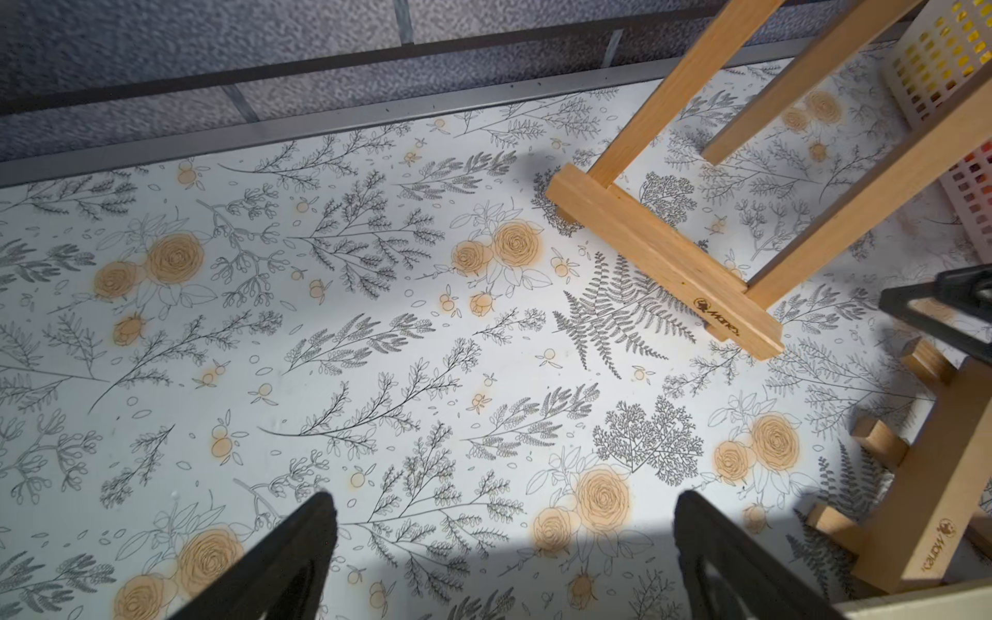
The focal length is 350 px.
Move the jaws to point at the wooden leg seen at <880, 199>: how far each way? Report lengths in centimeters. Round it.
20 cm to the right; 5 cm up
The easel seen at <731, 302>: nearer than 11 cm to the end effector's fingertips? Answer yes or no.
no
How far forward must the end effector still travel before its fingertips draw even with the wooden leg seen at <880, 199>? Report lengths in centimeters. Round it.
about 13 cm
